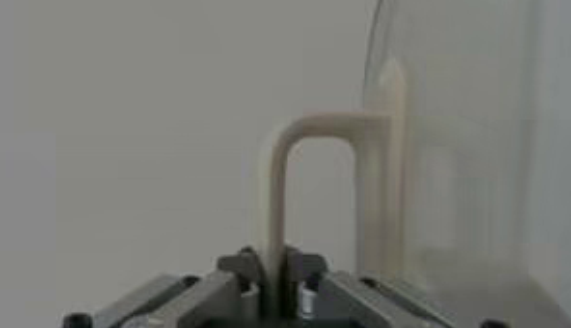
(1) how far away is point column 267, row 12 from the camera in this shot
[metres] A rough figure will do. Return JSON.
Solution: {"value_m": 0.51}
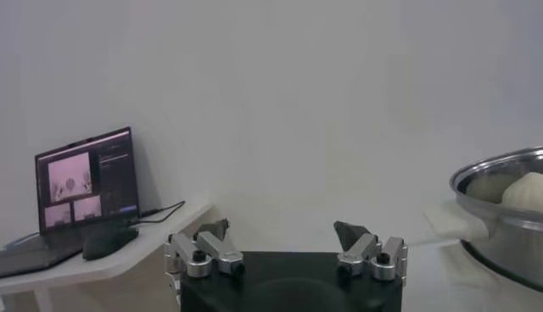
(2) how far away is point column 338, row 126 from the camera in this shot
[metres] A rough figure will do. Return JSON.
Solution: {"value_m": 0.66}
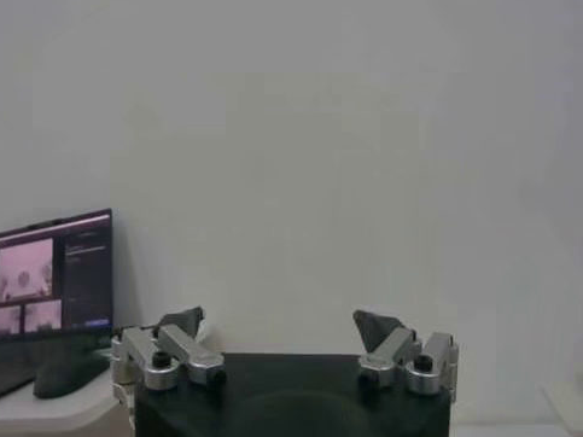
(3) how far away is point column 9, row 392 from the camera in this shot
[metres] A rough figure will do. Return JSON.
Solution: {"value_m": 0.51}
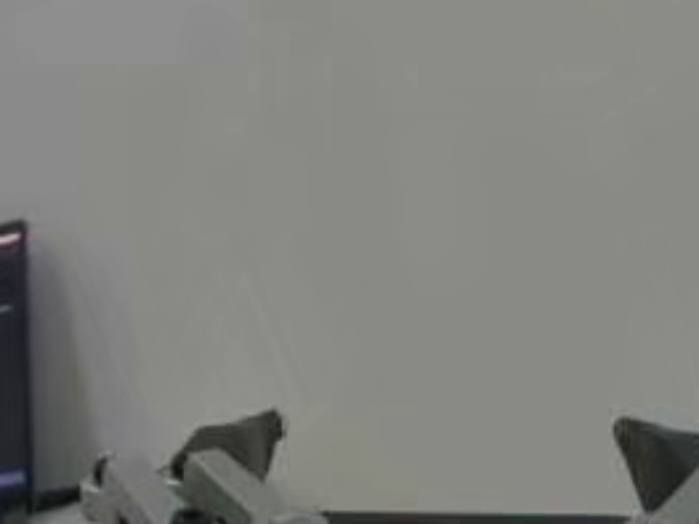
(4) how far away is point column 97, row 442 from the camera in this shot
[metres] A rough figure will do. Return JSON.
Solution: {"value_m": 0.80}
